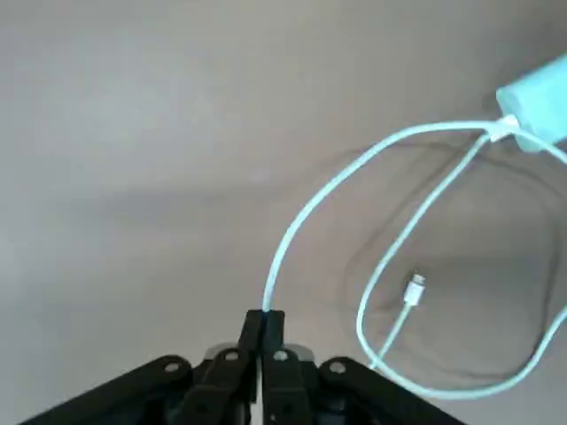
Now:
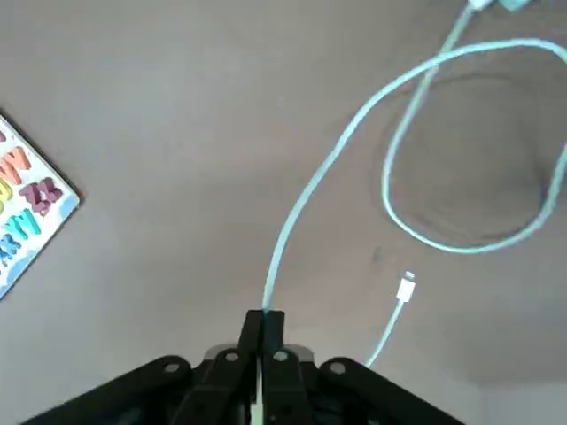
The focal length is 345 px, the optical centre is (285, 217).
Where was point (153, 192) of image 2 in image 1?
[88, 239]
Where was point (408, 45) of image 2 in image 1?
[418, 148]
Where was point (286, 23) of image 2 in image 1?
[287, 91]
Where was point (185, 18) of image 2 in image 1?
[171, 55]
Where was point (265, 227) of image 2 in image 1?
[215, 309]
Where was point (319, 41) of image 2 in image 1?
[320, 119]
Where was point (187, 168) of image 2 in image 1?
[136, 222]
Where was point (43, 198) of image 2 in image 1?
out of view
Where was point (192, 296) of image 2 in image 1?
[110, 368]
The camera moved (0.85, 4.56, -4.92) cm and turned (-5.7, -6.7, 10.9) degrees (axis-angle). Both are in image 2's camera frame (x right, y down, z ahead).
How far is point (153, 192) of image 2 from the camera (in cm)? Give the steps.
In image 1: (88, 239)
Lens distortion: small
Corrected for the turn = (88, 239) rotated by (5.7, 6.7, -10.9) degrees = (143, 235)
Disparity in y = 235 - 192 = 43 px
Pixels from centre = 235 - 217 = 18 px
Depth = (focal length · move down - pixels from centre · move ahead) / disparity = (345 · 4.56 - 18 · (-4.92)) / 43 = (1573.2 - (-88.56)) / 43 = 1661.76 / 43 = 38.6 cm
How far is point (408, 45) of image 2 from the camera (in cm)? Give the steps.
In image 1: (418, 148)
Lens distortion: small
Corrected for the turn = (418, 148) rotated by (5.7, 6.7, -10.9) degrees = (451, 77)
Disparity in x = 451 - 408 = 43 px
Pixels from centre = 451 - 285 = 166 px
Depth = (focal length · move right - pixels from centre · move ahead) / disparity = (345 · 0.85 - 166 · (-4.92)) / 43 = (293.25 - (-816.72)) / 43 = 1109.97 / 43 = 25.8 cm
